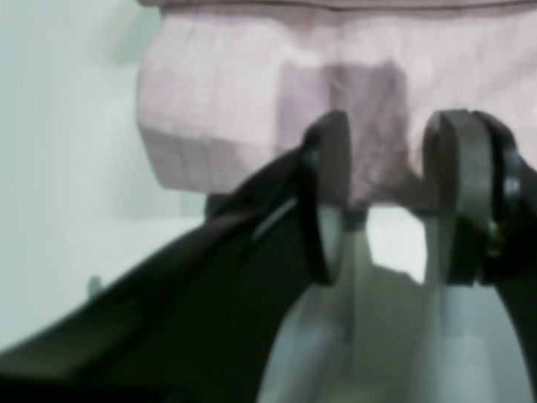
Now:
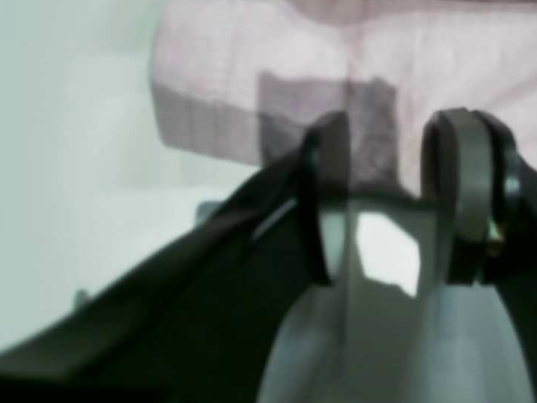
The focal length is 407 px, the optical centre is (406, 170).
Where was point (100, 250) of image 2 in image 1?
out of view
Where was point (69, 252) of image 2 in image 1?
out of view
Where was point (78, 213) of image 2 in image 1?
out of view
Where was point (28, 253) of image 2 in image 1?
out of view
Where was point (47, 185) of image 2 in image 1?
out of view
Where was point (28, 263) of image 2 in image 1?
out of view
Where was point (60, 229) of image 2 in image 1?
out of view
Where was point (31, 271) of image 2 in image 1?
out of view
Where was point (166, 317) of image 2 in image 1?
on the gripper
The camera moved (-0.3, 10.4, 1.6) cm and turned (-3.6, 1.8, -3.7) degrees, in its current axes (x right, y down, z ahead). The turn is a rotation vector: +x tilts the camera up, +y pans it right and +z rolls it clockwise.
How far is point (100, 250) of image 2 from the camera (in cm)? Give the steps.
Match in image 1: out of view, so can't triangulate
Depth ≈ 13.9 cm
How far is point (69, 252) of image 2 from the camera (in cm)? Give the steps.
Match in image 1: out of view, so can't triangulate
Depth ≈ 13.9 cm
